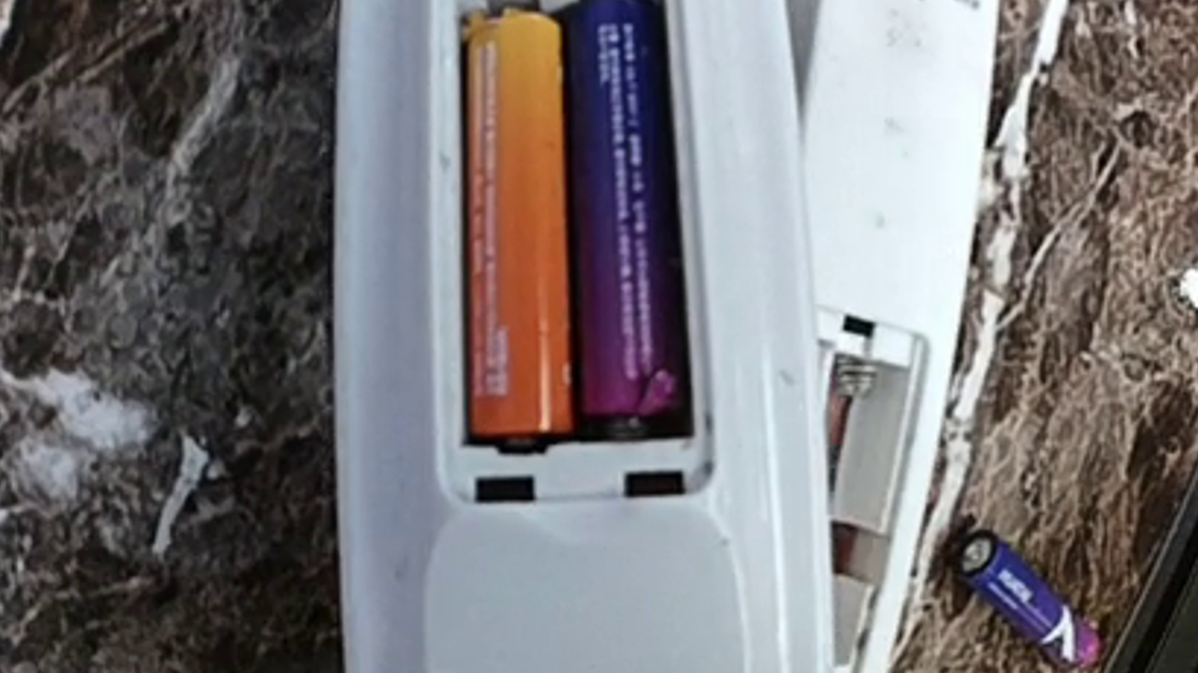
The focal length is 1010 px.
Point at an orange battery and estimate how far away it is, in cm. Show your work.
Location: (516, 51)
Edge pixels: (511, 10), (521, 437)
Size in pixels = sqrt((521 - 511)^2 + (437 - 10)^2) = 427 px
Physical size ≈ 4.3 cm
Distance = focal length * physical size / size in pixels = 1010 * 4.3 / 427 = 10.2 cm
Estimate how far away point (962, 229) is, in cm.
14.4
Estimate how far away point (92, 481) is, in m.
0.117
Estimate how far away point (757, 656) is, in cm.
8.7
